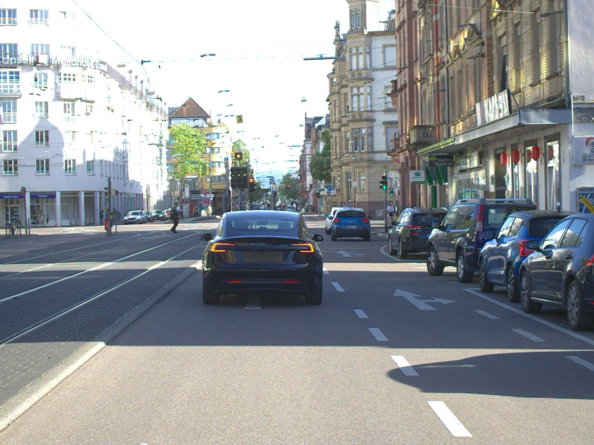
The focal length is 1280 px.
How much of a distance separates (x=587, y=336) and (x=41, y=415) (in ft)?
26.2

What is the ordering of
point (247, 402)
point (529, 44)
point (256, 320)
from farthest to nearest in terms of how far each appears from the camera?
point (529, 44) > point (256, 320) > point (247, 402)

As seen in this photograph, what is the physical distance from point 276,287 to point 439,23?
4858 cm

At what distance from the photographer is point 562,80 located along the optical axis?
36.7 m

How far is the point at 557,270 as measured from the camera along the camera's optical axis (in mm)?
16864

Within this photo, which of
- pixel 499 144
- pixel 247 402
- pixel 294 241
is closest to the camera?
pixel 247 402

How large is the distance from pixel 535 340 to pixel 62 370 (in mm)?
5876

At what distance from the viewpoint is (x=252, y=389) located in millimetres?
11110

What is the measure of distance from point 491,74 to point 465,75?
9.17 meters

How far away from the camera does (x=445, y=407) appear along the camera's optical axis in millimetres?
10319

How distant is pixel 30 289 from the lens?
74.3 feet

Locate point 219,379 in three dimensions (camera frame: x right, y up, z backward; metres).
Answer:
(-0.71, -1.43, -11.74)

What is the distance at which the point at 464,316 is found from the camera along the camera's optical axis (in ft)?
59.3

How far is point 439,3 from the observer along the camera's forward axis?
64820 mm

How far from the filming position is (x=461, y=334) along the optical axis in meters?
15.7

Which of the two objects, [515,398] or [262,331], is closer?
[515,398]

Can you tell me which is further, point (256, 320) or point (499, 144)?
point (499, 144)

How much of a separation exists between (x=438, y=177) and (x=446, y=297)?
47.9m

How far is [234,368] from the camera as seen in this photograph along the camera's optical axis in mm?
12478

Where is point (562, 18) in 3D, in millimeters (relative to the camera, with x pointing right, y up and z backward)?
(7697, 5874, -36939)

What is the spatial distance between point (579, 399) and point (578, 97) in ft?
82.5

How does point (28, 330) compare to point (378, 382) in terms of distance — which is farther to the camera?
point (28, 330)

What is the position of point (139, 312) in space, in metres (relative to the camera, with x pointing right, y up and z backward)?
(-2.20, -1.25, -17.81)
